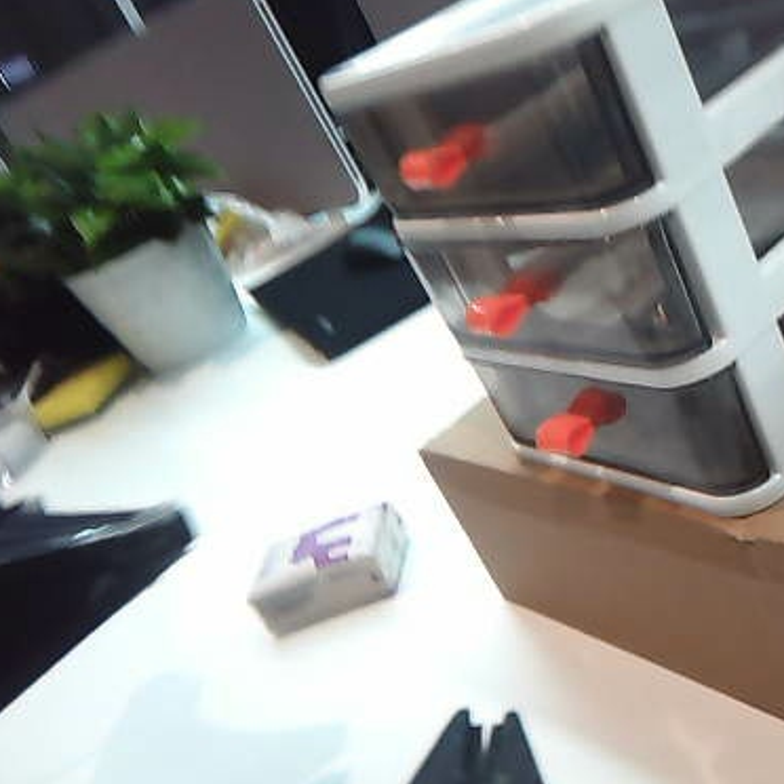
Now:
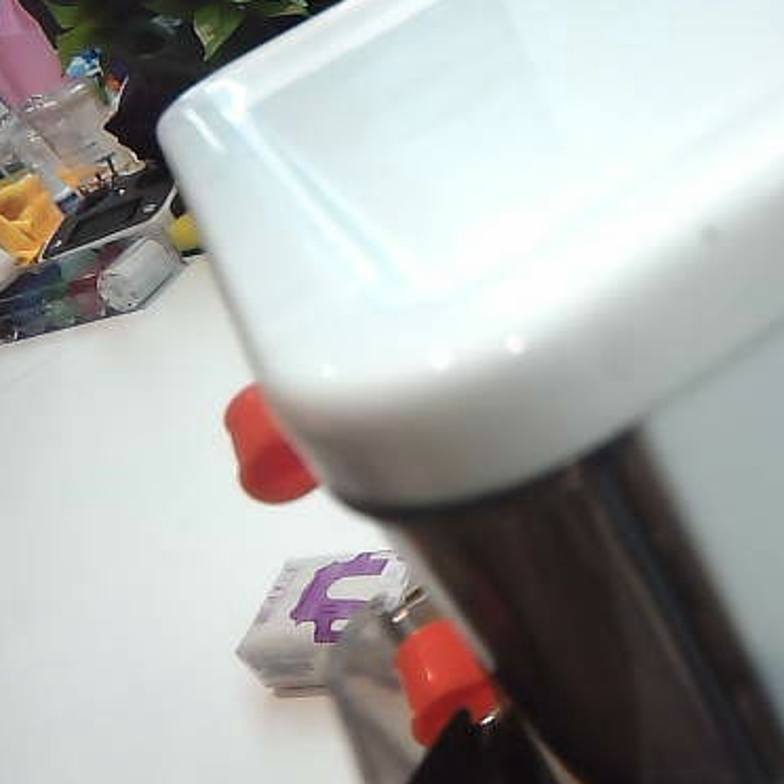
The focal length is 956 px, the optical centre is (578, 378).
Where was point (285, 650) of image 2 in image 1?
[291, 584]
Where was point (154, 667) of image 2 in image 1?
[151, 667]
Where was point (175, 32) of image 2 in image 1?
[52, 231]
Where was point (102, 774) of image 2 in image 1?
[130, 737]
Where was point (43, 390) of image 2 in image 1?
out of view
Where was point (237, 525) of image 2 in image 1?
[193, 570]
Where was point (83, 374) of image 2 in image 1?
out of view
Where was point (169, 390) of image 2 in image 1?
hidden
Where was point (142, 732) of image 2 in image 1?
[158, 702]
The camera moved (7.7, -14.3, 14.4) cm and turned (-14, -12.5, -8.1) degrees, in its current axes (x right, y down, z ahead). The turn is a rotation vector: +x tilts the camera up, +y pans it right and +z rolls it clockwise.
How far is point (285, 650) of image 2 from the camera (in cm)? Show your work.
Same point in image 1: (291, 584)
Lens distortion: small
Corrected for the turn = (291, 584) rotated by (14, 12.5, 8.1) degrees = (503, 318)
Parallax in y = 318 − 650 = -332 px
Pixels from centre = 318 − 378 = -60 px
Depth = (focal length × move down − pixels from centre × move ahead) / parallax = (956 × (-14.3) − (-60) × 14.4) / (-332) = (-13670.8 − (-864)) / (-332) = -12806.8 / (-332) = 38.6 cm
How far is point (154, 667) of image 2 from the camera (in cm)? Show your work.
Same point in image 1: (151, 667)
Lens distortion: small
Corrected for the turn = (151, 667) rotated by (14, 12.5, 8.1) degrees = (376, 372)
Parallax in y = 372 − 667 = -295 px
Pixels from centre = 372 − 378 = -6 px
Depth = (focal length × move down − pixels from centre × move ahead) / parallax = (956 × (-14.3) − (-6) × 14.4) / (-295) = (-13670.8 − (-86.4)) / (-295) = -13584.4 / (-295) = 46.0 cm
